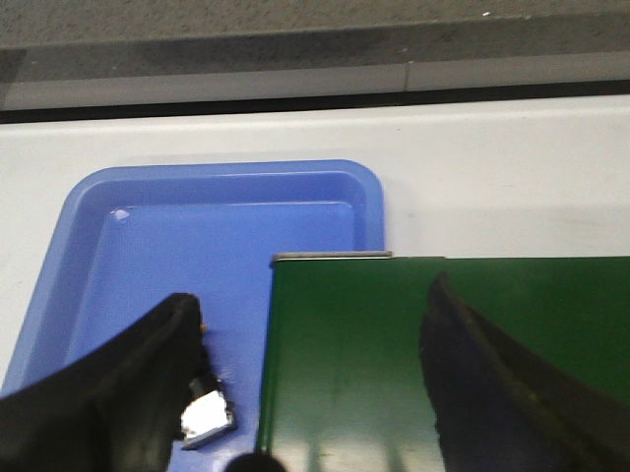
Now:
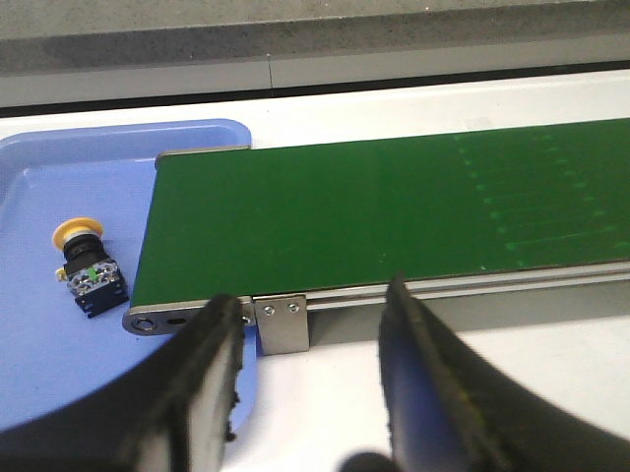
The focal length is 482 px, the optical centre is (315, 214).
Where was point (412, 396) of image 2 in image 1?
on the gripper
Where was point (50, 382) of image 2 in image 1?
out of view
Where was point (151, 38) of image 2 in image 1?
[258, 44]
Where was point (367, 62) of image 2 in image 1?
[548, 68]
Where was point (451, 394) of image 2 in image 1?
on the gripper
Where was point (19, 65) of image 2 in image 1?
[98, 70]
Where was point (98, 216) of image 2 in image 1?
[200, 291]
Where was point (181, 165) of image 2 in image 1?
[305, 275]
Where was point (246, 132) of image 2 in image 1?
[375, 183]
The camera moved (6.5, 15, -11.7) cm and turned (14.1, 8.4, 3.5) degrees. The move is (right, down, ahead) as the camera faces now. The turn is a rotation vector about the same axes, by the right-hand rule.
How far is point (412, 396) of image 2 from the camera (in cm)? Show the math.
Match in image 1: it moves with the camera, so can't triangulate
Depth by eye ≈ 9.5 cm
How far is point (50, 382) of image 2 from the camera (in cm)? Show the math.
Match in image 1: out of view, so can't triangulate
Depth by eye ≈ 33.7 cm
